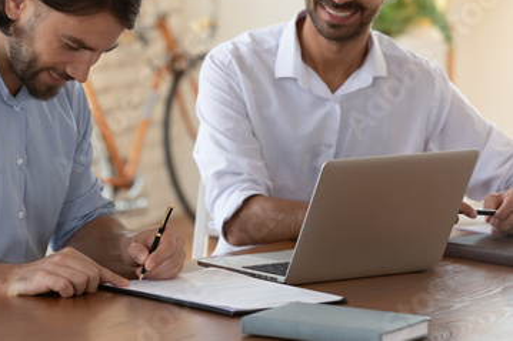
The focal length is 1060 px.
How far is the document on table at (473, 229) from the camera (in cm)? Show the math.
Edge pixels: (454, 228), (491, 228)
True span ≈ 8.0 cm
Apparent span = 491 − 454 = 37 px
Depth = focal length × true span ÷ apparent span = 1060 × 8.0 ÷ 37 = 229.2 cm
